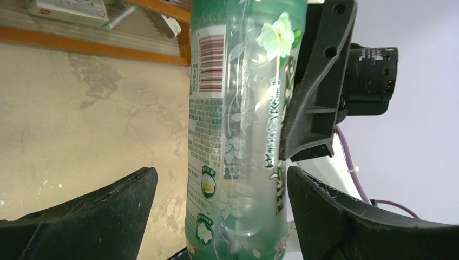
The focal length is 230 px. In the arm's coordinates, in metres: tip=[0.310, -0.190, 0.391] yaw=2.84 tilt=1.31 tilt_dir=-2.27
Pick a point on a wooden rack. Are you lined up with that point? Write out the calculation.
Wooden rack: at (13, 33)
Going straight down, the gripper lands at: (24, 183)
Offset right in the picture ≈ -0.060 m
Offset up in the picture ≈ 0.215 m
Picture right, in the arm's axes = (cos(yaw), sin(yaw)) = (cos(2.84), sin(2.84)) = (-0.955, 0.297)
Picture up, in the arm's axes = (-sin(yaw), cos(yaw)) = (-0.297, -0.955)
Move = offset right * picture right + offset up * picture up = -0.060 * (-0.955, 0.297) + 0.215 * (-0.297, -0.955) = (-0.007, -0.223) m
Target = tip + move = (0.310, -0.190) + (-0.007, -0.223) = (0.303, -0.413) m
Distance to move = sqrt((-0.007)^2 + (-0.223)^2) = 0.223 m
Lined up (within 0.02 m)? 0.223 >= 0.02, so no
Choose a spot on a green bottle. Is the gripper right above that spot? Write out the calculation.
Green bottle: at (247, 32)
Going straight down, the gripper lands at: (24, 183)
Offset right in the picture ≈ -0.041 m (measured parallel to the ground, though from here the point appears right of the landing spot)
Offset up in the picture ≈ 0.056 m
Picture right, in the arm's axes = (cos(yaw), sin(yaw)) = (cos(2.84), sin(2.84)) = (-0.955, 0.297)
Picture up, in the arm's axes = (-sin(yaw), cos(yaw)) = (-0.297, -0.955)
Move = offset right * picture right + offset up * picture up = -0.041 * (-0.955, 0.297) + 0.056 * (-0.297, -0.955) = (0.023, -0.066) m
Target = tip + move = (0.310, -0.190) + (0.023, -0.066) = (0.333, -0.256) m
Distance to move = sqrt(0.023^2 + (-0.066)^2) = 0.070 m
Lined up (within 0.02 m)? 0.070 >= 0.02, so no
